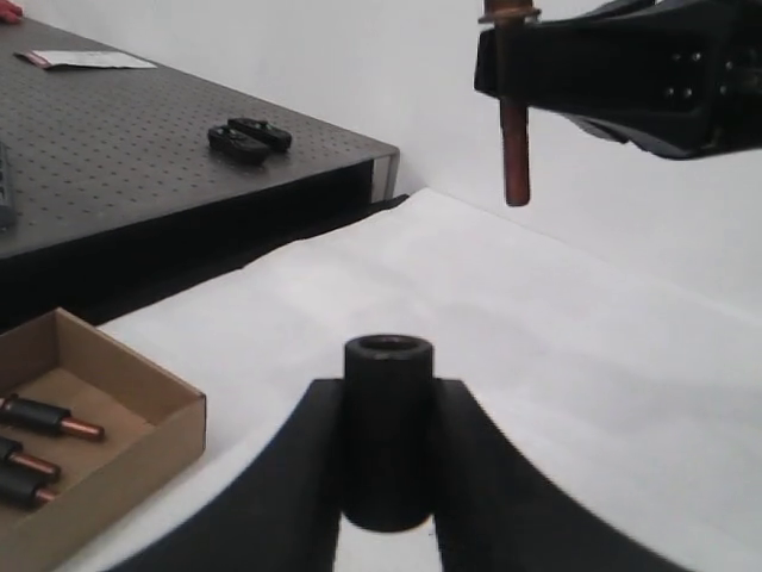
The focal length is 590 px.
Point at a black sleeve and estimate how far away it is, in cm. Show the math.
Location: (389, 440)
Opposite edges: (382, 532), (389, 335)
Apparent size = sqrt((389 - 382)^2 + (532 - 335)^2) = 197 px
Physical size: about 3.6 cm
Depth = focal length * physical size / apparent size = 590 * 3.6 / 197 = 10.8 cm
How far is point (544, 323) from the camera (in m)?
0.602
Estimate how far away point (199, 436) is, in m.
0.367
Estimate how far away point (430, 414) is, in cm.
10.9
